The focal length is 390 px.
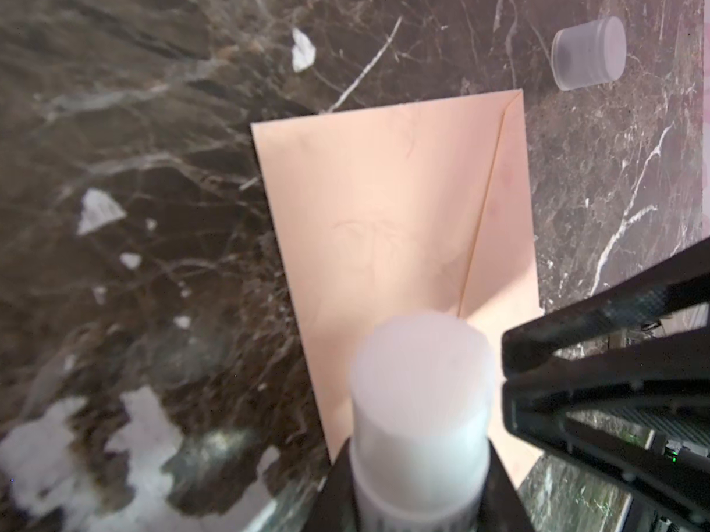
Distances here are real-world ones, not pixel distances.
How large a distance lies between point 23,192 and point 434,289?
0.098 meters

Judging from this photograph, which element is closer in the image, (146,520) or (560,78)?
(146,520)

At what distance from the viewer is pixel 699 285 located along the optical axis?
0.298ft

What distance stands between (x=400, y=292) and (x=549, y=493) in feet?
0.545

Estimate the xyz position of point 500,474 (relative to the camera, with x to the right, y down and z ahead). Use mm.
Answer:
(29, 38, 77)

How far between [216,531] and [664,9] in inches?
15.71

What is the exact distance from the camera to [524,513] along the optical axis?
0.067 metres

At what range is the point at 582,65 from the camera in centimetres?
15.5

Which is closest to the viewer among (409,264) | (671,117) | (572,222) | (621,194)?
(409,264)

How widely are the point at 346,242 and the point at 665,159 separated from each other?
0.345m

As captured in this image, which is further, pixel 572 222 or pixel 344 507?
pixel 572 222

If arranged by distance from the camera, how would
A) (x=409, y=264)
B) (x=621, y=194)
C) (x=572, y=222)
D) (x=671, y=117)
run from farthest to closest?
(x=671, y=117), (x=621, y=194), (x=572, y=222), (x=409, y=264)

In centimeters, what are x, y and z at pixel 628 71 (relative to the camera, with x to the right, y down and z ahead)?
(17.9, -12.0, 22.4)

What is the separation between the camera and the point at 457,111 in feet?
0.404

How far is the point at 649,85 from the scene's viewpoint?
255 millimetres

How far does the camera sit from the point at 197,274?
0.280ft

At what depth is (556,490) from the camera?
0.211 metres

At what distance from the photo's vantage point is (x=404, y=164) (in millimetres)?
113

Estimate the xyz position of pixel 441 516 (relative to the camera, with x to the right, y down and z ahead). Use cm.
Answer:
(1.4, 3.7, 6.4)

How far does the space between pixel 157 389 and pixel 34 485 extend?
2.0 cm

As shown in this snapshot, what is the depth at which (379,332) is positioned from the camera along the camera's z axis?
0.068 m

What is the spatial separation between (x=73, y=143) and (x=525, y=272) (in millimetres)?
152
